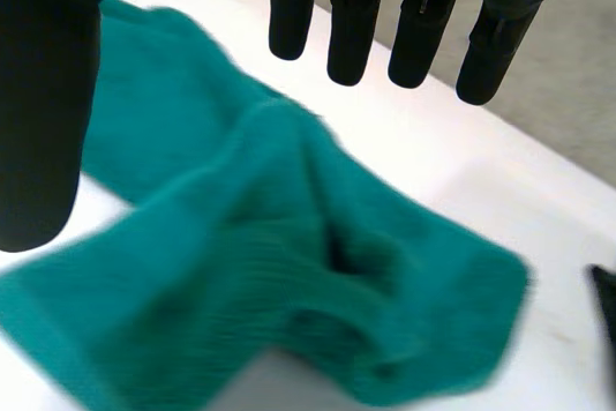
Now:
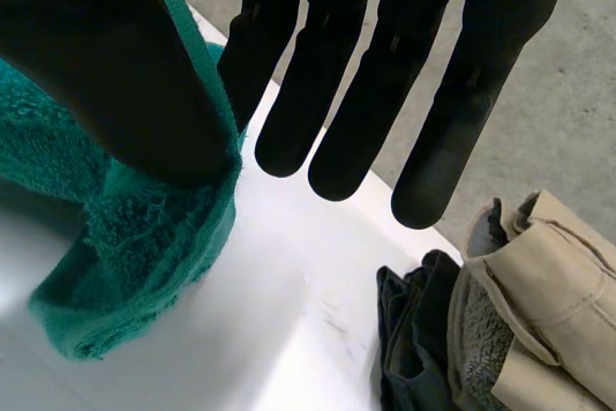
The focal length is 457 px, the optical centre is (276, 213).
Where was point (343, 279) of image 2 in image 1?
[555, 285]
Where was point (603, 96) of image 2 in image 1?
out of view
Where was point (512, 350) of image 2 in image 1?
out of view
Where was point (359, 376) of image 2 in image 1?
[595, 387]
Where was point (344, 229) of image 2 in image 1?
[542, 227]
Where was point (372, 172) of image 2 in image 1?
[552, 150]
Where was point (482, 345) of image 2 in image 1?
out of view
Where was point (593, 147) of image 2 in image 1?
out of view
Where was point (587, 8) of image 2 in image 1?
out of view
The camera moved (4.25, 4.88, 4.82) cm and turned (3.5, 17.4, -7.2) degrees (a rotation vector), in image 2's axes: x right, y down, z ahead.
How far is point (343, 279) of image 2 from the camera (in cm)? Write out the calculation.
Same point in image 1: (555, 285)
Lens distortion: small
Corrected for the turn = (555, 285) rotated by (-3.5, -17.4, 7.2) degrees = (381, 326)
Parallax in y = 326 - 279 = 47 px
Pixels from centre = 326 - 213 = 113 px
Depth = (focal length × move down - pixels from centre × move ahead) / parallax = (457 × 4.88 - 113 × 4.82) / 47 = (2230.16 - 544.66) / 47 = 1685.5 / 47 = 35.9 cm
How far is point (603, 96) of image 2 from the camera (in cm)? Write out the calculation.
Same point in image 1: out of view, so can't triangulate
Estimated depth ≈ 53.3 cm
